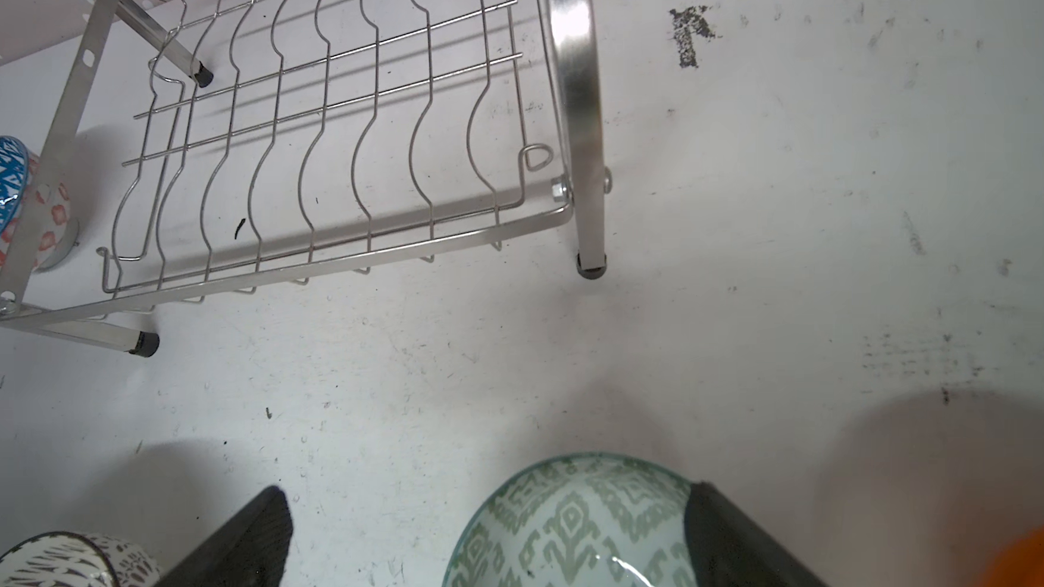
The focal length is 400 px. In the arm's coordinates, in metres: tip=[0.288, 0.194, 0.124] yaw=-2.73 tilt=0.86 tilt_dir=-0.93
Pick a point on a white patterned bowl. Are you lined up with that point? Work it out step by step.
White patterned bowl: pixel (59, 584)
Going straight down, the gripper lands at: (525, 480)
Error right in the image ≈ -0.236 m
Error up in the image ≈ -0.049 m
Image right, in the arm's axes = (cos(yaw), sin(yaw)) = (cos(-2.73), sin(-2.73)) = (-0.916, -0.400)
Image up, in the arm's axes = (-sin(yaw), cos(yaw)) = (0.400, -0.916)
Move = error right · image right + error up · image up = -0.236 · (-0.916, -0.400) + (-0.049) · (0.400, -0.916) = (0.197, 0.139) m
Goal = tip + move = (0.288, 0.194) + (0.197, 0.139) = (0.485, 0.333) m
Length of the move = √(0.197² + 0.139²) = 0.241 m
Lined up (within 0.02 m)? 0.241 ≥ 0.02, so no
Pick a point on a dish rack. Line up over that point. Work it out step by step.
Dish rack: pixel (384, 123)
Going straight down, the gripper lands at: (525, 480)
Error right in the image ≈ -0.101 m
Error up in the image ≈ 0.212 m
Image right, in the arm's axes = (cos(yaw), sin(yaw)) = (cos(-2.73), sin(-2.73)) = (-0.916, -0.400)
Image up, in the arm's axes = (-sin(yaw), cos(yaw)) = (0.400, -0.916)
Move = error right · image right + error up · image up = -0.101 · (-0.916, -0.400) + 0.212 · (0.400, -0.916) = (0.177, -0.154) m
Goal = tip + move = (0.288, 0.194) + (0.177, -0.154) = (0.465, 0.040) m
Length of the move = √(0.177² + (-0.154)²) = 0.235 m
Lined up already (within 0.02 m)? 0.235 ≥ 0.02, so no
